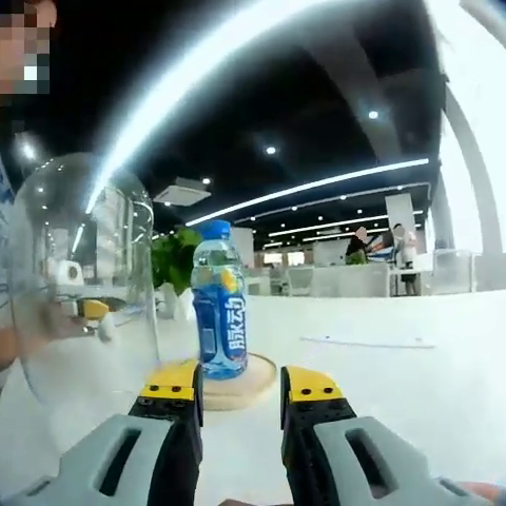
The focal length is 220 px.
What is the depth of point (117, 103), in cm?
180.6
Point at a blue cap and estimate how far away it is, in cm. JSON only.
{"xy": [218, 229], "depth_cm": 28.9}
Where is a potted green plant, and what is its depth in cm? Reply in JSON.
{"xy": [172, 250], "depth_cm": 66.2}
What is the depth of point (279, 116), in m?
2.418
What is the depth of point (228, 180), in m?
4.002
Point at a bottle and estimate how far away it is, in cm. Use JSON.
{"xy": [218, 290], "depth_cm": 26.4}
